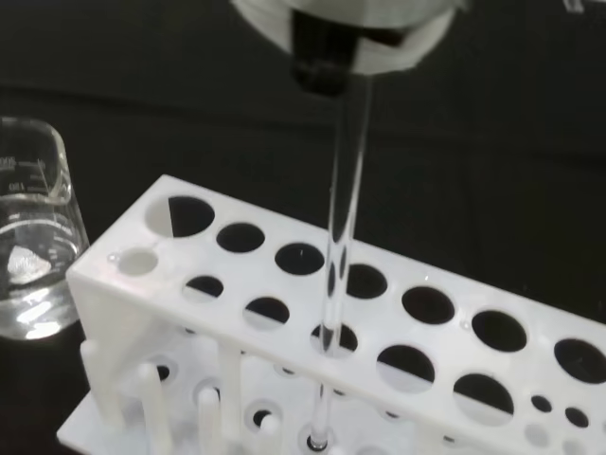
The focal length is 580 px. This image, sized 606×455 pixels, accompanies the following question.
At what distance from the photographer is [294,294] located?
23.3 cm

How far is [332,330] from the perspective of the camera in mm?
204

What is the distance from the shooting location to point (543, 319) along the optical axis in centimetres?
23.1

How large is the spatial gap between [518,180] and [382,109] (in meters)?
0.129

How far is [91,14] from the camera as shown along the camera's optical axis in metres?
0.581

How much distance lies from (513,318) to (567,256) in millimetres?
177

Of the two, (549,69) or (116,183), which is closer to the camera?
(116,183)

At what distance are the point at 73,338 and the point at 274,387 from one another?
0.368ft

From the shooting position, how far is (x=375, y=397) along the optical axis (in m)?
0.204

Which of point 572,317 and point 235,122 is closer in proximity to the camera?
point 572,317

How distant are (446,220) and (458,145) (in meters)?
0.091

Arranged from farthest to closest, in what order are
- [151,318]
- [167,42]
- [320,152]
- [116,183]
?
[167,42] > [320,152] > [116,183] > [151,318]

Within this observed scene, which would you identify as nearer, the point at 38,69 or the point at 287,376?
the point at 287,376

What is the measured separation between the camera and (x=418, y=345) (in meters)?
0.218

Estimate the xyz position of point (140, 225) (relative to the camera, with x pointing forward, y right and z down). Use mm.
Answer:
(256, -73, -1)

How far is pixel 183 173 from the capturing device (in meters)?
0.417

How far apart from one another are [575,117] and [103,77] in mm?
408

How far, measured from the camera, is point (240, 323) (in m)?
0.221

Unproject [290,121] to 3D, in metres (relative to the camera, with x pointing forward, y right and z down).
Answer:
(0.473, -0.013, -0.087)

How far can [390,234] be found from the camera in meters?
0.387

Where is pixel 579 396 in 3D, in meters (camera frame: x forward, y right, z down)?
(0.209, 0.098, 0.060)

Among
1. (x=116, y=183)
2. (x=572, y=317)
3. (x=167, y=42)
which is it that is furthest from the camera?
(x=167, y=42)

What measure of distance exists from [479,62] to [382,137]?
0.561 feet
